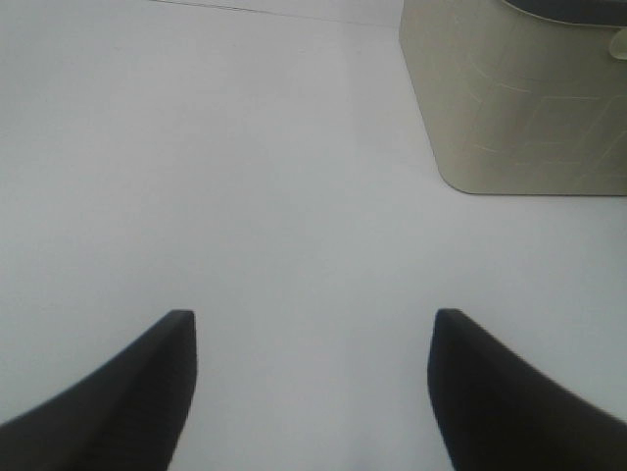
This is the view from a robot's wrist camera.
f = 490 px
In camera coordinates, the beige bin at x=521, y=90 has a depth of thirty-seven centimetres.
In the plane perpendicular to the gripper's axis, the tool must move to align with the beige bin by sixteen centimetres to the right and three centimetres up.
